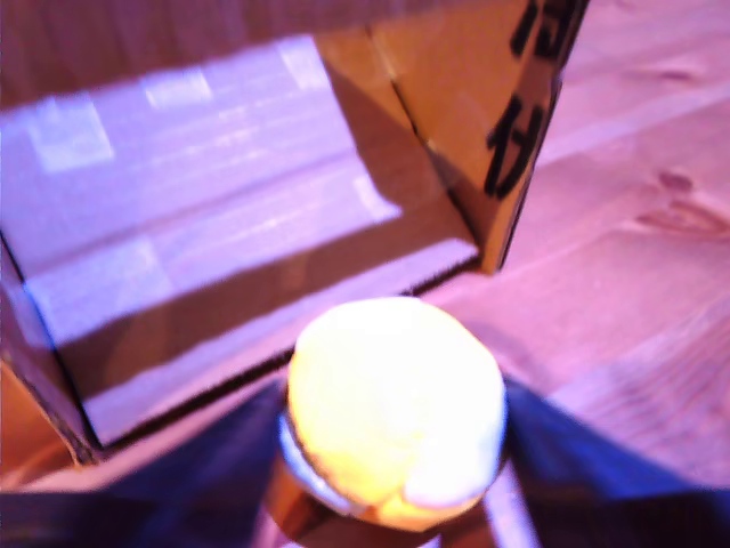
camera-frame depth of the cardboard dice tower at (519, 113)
0.152 m
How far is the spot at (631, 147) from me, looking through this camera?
0.253 m
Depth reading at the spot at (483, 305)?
0.187 m
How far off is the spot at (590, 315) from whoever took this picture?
0.185 m
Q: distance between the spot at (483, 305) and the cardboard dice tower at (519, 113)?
0.068 m
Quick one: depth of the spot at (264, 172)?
0.173 m
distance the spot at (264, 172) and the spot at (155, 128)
0.035 m
